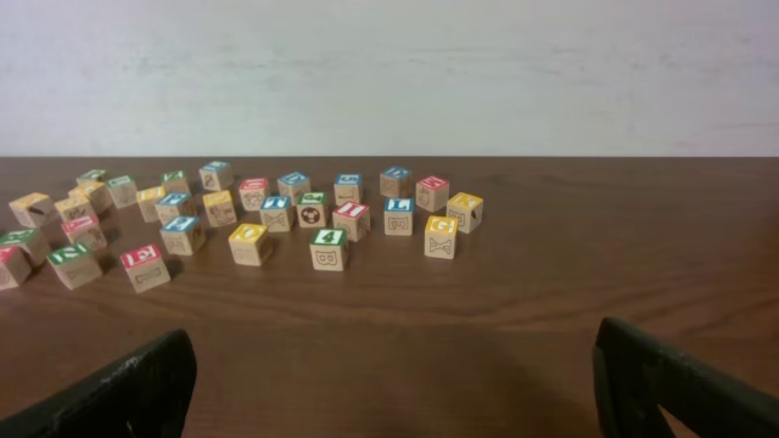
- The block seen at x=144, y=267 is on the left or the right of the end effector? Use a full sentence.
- In the photo, the block seen at x=144, y=267 is found to the left of the gripper.
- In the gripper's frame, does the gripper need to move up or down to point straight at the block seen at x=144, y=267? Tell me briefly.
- It's down.
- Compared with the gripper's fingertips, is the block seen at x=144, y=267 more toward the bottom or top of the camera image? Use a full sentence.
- The block seen at x=144, y=267 is nearer the top of the camera image than the gripper's fingertips.
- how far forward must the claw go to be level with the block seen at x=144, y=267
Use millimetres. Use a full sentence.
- The fingertips would draw level with the block seen at x=144, y=267 after a forward move of 231 mm.
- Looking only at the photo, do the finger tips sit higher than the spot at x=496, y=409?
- Yes.
